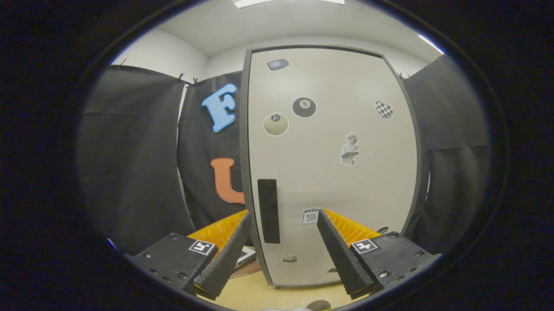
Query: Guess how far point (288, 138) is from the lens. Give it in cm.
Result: 25.5
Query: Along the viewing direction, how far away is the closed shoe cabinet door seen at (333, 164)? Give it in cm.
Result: 24.5
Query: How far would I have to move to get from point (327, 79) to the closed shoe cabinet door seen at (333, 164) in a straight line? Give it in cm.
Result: 21.3
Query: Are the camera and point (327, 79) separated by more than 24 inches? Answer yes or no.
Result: no
